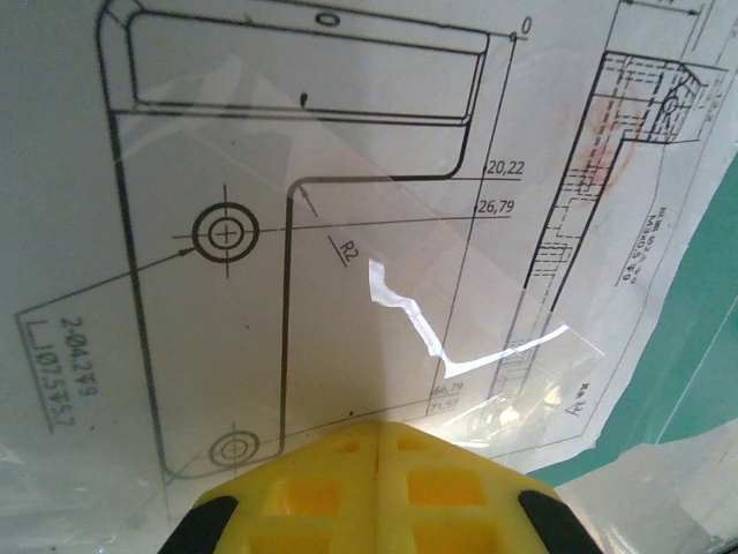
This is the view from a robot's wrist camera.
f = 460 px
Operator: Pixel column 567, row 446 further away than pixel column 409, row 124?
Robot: yes
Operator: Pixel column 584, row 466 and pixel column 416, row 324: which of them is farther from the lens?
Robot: pixel column 584, row 466
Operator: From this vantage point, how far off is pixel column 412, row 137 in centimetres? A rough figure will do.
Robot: 6 centimetres
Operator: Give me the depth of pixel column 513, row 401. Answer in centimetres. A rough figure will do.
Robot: 11 centimetres
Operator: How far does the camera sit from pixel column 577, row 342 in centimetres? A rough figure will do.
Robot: 10 centimetres
